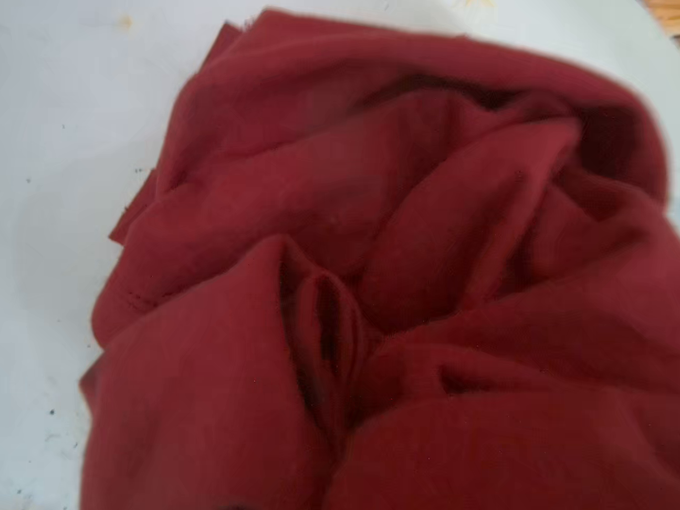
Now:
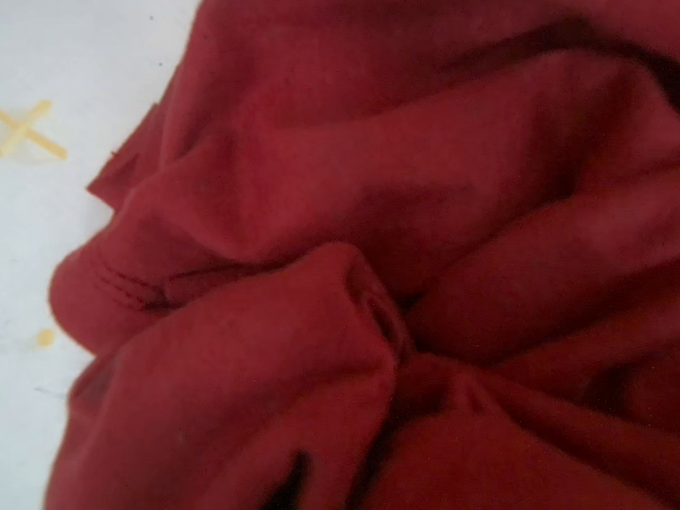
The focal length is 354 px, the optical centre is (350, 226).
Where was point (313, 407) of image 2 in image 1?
moved
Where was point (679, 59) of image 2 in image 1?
moved
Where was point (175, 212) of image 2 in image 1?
moved
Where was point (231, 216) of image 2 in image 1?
moved
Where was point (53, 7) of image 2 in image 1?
out of view
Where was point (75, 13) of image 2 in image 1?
out of view
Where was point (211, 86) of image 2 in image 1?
moved
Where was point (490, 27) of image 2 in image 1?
moved
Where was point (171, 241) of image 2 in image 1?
moved
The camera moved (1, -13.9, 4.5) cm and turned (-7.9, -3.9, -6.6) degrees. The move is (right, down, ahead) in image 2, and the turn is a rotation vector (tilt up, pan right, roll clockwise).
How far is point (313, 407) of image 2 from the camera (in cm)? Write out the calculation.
In image 1: it moved, so can't triangulate
Estimated depth ≈ 5.6 cm
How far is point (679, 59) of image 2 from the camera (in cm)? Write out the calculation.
In image 1: it moved, so can't triangulate
Estimated depth ≈ 5.8 cm
